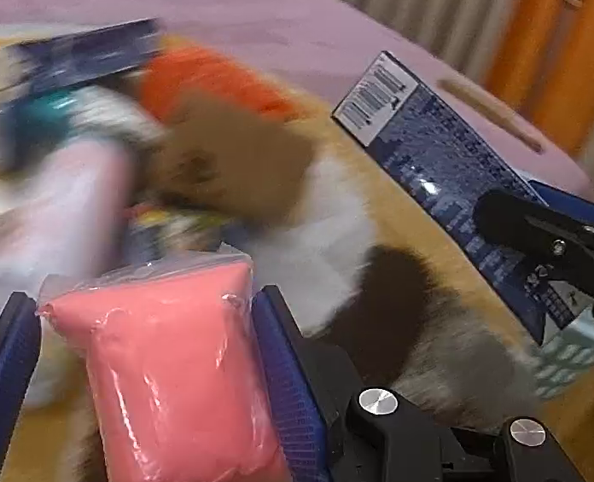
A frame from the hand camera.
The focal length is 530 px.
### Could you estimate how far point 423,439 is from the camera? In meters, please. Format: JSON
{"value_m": 0.076}

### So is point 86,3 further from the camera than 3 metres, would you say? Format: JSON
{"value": false}

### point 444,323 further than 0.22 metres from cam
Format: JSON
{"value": true}

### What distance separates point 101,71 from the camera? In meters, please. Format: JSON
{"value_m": 0.339}

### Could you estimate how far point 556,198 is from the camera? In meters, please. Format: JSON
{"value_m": 0.238}

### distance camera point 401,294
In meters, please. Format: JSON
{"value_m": 0.325}

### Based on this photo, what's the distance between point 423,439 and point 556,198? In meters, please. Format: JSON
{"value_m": 0.201}

